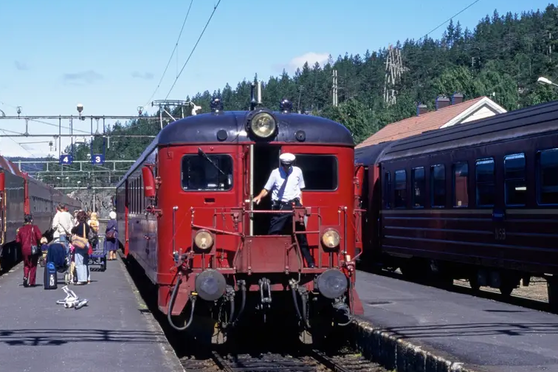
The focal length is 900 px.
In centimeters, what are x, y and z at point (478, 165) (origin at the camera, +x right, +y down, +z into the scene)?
(372, -39, 1702)

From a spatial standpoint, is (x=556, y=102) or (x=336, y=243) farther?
(x=556, y=102)

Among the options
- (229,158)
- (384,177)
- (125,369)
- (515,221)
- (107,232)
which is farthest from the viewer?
(107,232)

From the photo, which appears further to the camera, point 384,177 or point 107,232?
point 107,232

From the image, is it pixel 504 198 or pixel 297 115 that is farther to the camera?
pixel 504 198

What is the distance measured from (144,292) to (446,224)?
6.60 metres

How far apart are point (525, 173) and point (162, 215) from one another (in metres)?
6.52

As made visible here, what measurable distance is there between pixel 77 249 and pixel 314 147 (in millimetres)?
8986

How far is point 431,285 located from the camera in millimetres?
21236

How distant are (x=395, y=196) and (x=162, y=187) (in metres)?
10.7

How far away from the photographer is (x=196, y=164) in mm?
11991

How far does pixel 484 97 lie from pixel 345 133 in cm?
4006

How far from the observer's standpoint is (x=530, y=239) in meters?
15.0

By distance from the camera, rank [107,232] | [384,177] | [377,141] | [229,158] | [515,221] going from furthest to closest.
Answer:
1. [377,141]
2. [107,232]
3. [384,177]
4. [515,221]
5. [229,158]

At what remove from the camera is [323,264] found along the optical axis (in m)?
11.6

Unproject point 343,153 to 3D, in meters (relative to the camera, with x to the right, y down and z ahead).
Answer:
(0.89, -0.44, 12.42)

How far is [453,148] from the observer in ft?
59.9

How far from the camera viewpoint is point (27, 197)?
28412 mm

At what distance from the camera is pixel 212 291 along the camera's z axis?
10798 mm

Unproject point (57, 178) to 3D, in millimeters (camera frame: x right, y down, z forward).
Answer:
(-17825, -603, 71078)

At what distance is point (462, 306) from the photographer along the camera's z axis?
14.9 m

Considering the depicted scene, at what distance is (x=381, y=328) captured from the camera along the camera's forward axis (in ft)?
39.7

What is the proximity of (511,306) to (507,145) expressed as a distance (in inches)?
110
